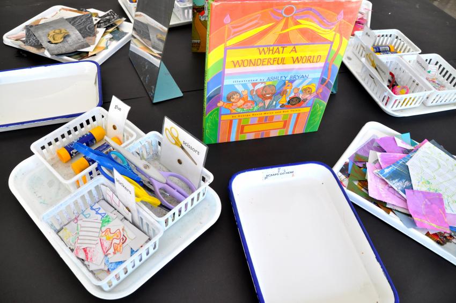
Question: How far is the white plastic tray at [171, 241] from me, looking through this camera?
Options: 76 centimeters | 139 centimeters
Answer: 76 centimeters

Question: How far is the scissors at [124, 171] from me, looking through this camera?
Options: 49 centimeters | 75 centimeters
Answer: 75 centimeters

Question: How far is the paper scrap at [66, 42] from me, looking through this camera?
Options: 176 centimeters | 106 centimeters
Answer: 106 centimeters

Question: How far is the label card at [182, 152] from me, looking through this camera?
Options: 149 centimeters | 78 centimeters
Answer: 78 centimeters

